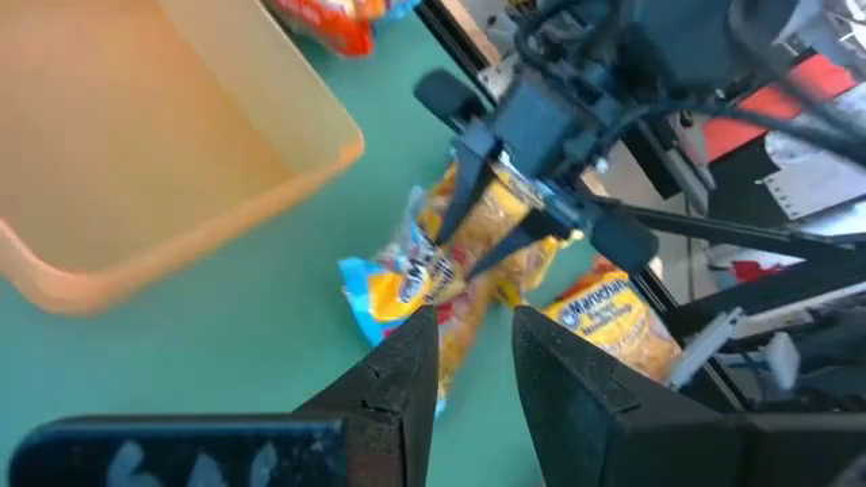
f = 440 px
How big is the gap between the gripper tips and the packet at (600, 309)?
36.5 cm.

